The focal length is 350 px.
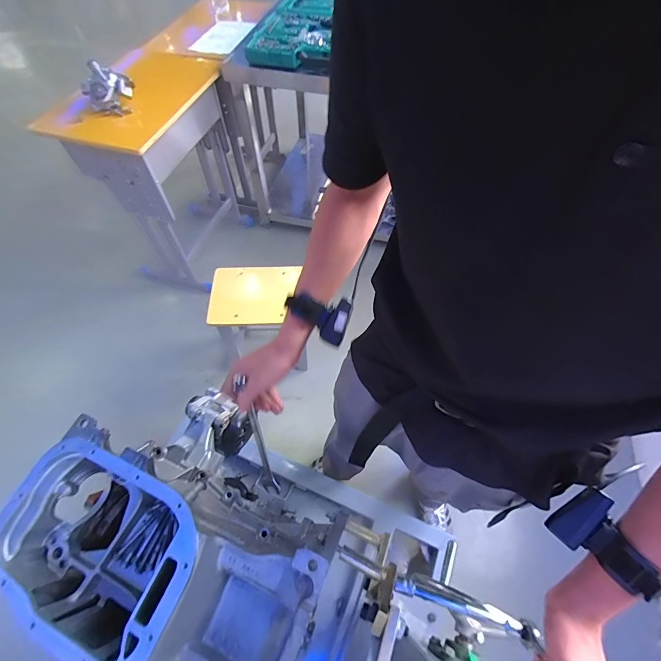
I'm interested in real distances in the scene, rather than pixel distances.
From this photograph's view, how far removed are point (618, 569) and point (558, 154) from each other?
0.389 metres

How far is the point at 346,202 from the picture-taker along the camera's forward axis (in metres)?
0.457

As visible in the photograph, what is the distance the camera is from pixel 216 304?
3.651ft

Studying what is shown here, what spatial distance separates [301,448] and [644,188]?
118.4 centimetres

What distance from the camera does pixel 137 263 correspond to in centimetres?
162.8

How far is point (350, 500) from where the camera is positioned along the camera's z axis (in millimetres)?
1077

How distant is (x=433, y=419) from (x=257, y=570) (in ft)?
1.042

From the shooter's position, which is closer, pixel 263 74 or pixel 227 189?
pixel 263 74

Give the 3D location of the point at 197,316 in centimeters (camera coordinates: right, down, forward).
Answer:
(-58.8, -6.3, 154.9)

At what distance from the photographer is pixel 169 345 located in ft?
5.003

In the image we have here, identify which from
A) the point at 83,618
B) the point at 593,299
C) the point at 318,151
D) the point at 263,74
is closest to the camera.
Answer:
the point at 593,299

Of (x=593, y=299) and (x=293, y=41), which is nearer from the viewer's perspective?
(x=593, y=299)

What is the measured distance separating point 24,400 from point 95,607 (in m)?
1.527

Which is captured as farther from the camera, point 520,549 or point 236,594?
point 520,549

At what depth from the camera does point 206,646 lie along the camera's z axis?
0.450 meters

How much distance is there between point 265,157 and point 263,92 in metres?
0.307

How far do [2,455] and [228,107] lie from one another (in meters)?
1.773

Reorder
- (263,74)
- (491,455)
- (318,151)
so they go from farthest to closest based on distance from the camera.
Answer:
(318,151) > (263,74) > (491,455)

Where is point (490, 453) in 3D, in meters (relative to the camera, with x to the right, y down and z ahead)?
(0.162, 0.124, 0.353)

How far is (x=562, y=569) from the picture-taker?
3.416 ft

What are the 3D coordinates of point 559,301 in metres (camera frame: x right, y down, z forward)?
(0.184, -0.023, 0.280)

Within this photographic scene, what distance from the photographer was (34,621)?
1.357 ft

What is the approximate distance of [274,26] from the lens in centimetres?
121.7
